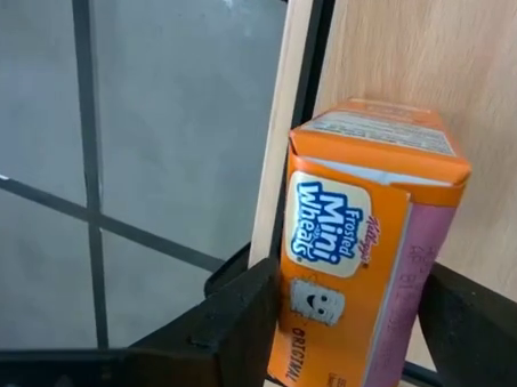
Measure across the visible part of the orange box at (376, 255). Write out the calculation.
Real span ≈ 3.6 cm
Edges: (280, 247), (433, 261)
Apparent span = √((433 − 280)² + (261 − 247)²) = 154 px
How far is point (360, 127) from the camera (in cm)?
9.8
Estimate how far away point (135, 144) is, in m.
1.312
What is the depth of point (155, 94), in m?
1.213
